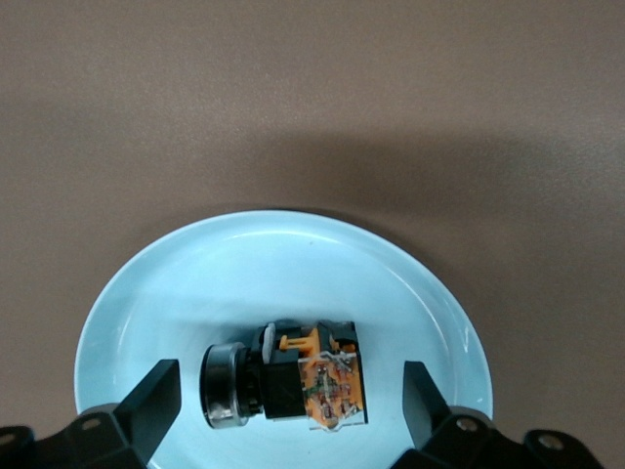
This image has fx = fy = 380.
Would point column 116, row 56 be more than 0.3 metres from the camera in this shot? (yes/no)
No.

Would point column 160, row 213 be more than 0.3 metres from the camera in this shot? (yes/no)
No.

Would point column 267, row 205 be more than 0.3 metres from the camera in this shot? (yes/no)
No.

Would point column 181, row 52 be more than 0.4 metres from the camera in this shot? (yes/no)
No.

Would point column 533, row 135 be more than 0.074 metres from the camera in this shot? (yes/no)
Yes.

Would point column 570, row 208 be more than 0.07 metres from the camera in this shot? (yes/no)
Yes.

